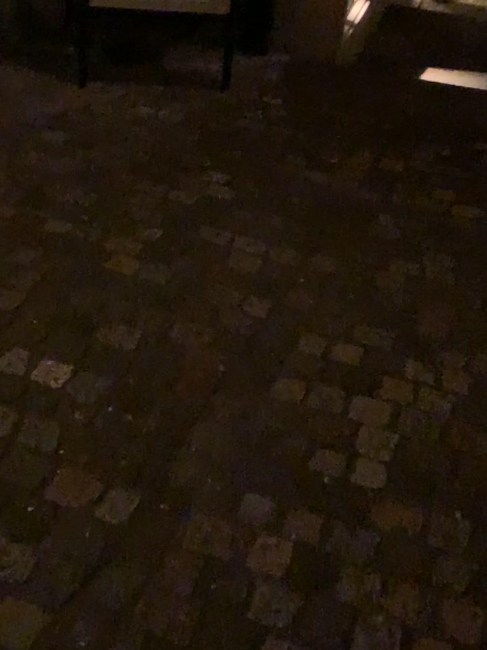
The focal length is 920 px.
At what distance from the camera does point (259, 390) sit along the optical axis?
6.84 feet

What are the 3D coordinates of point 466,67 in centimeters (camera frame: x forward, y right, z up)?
(438, 107, 124)

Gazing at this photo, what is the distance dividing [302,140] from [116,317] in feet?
4.64

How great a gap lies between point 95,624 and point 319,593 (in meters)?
0.38

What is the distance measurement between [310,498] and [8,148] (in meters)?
1.69

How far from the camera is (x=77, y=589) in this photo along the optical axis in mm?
1571

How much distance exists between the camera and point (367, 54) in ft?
14.4

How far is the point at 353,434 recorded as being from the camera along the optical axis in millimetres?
1993

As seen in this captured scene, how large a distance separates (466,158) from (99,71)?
150cm

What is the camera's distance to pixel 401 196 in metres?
3.05

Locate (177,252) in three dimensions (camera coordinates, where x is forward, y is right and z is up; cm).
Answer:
(254, -18, 20)

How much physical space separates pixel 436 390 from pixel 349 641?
29.7 inches

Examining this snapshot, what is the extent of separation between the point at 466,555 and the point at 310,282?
960mm

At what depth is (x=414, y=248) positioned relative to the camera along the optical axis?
2731 millimetres

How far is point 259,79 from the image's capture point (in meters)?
3.86

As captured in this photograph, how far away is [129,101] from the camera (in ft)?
11.3

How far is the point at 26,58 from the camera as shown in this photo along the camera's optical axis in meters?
3.66

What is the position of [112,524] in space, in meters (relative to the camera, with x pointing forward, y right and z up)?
(1.70, -0.24, -0.36)
